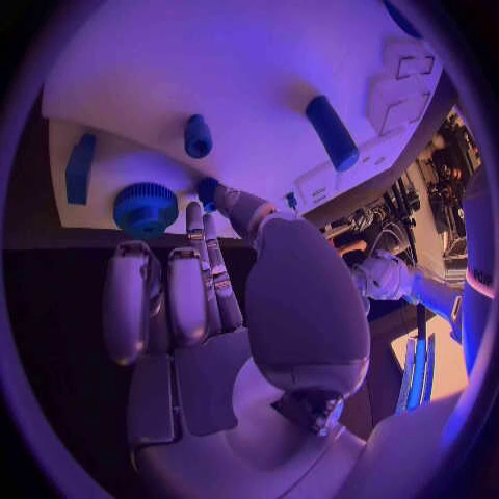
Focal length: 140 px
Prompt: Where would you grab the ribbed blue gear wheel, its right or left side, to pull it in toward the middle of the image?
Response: right

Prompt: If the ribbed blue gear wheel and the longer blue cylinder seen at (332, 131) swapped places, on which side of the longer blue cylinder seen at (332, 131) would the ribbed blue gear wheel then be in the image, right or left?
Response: right

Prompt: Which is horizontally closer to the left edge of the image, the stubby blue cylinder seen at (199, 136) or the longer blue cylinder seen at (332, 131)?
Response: the stubby blue cylinder

